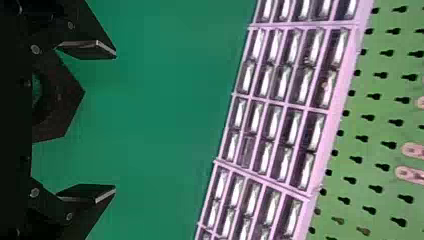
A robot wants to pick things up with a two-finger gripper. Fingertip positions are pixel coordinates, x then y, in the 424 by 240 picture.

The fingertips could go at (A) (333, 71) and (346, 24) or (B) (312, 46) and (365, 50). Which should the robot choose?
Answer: A

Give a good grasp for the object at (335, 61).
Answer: [[327, 47], [350, 48]]

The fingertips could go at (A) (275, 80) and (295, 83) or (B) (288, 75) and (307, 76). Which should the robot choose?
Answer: A

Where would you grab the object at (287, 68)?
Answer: [[276, 83], [294, 83]]

